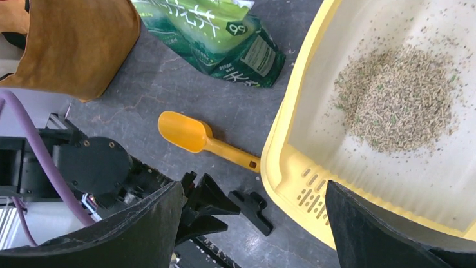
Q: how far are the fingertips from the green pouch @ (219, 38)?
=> 26.1 cm.
